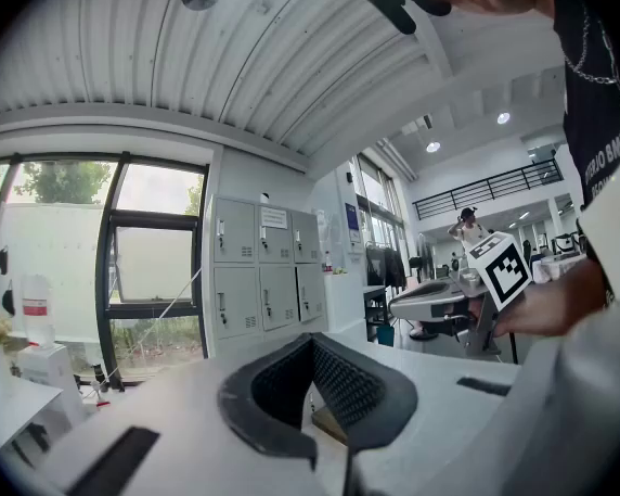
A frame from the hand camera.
Depth reading at pixel column 363, row 196?
About 3.90 m from the camera.
Please tell me the depth of pixel column 418, row 347 as seen from the camera.
Depth: 1.61 m.
Pixel column 430, row 256 is how far from the camera?
It's about 1.95 m away.
Find the depth of pixel column 429, row 140.
Maybe 4.72 m.
Pixel column 231, row 256 is how far from the camera?
Approximately 0.97 m.
Distance of pixel column 380, row 165 from the lens?
Pixel column 380, row 165 sits about 5.51 m away.
Report the depth value at pixel column 394, row 278.
I'd estimate 2.61 m.
